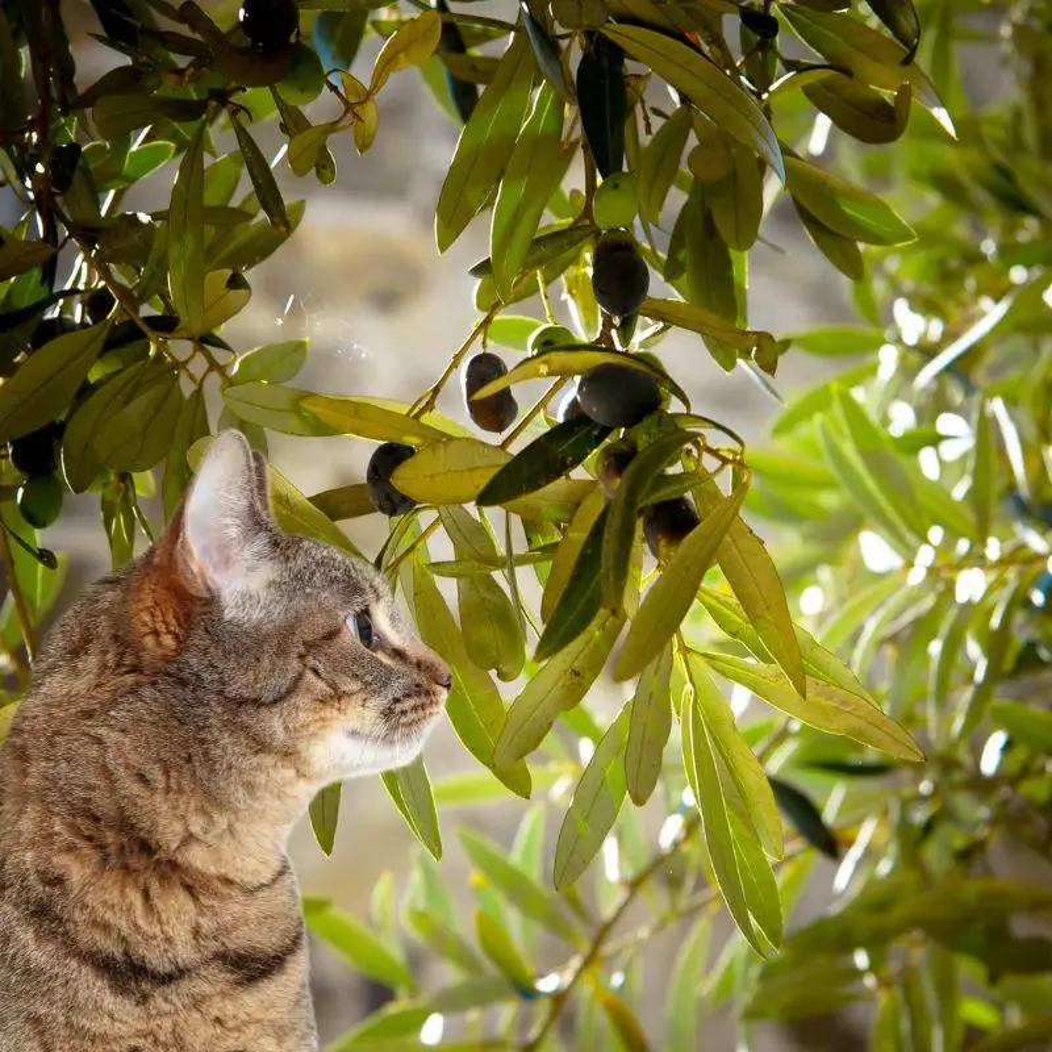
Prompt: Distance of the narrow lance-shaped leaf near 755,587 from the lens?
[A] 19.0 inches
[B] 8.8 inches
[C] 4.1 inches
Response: A

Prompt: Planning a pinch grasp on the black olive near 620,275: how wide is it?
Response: 0.5 inches

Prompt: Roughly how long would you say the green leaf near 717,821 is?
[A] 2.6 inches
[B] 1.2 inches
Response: A

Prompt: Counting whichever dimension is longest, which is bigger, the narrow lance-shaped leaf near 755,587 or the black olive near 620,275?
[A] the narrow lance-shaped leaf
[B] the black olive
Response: A

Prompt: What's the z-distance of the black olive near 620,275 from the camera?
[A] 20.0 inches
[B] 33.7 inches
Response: A

